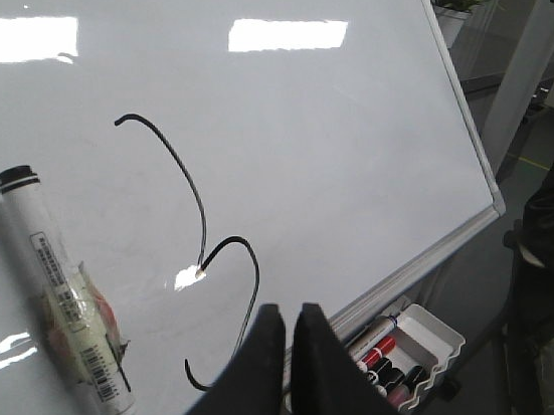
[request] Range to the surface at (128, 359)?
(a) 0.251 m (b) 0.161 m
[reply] (a)
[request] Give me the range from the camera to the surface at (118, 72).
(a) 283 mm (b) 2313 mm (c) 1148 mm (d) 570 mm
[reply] (a)
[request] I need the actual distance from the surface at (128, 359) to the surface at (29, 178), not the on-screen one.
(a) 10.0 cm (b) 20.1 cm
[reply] (a)
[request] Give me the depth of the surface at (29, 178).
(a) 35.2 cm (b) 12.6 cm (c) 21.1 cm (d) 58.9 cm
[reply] (c)
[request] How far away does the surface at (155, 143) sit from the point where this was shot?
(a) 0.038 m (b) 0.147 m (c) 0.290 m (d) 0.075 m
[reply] (c)
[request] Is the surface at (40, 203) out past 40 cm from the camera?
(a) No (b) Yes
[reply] (a)
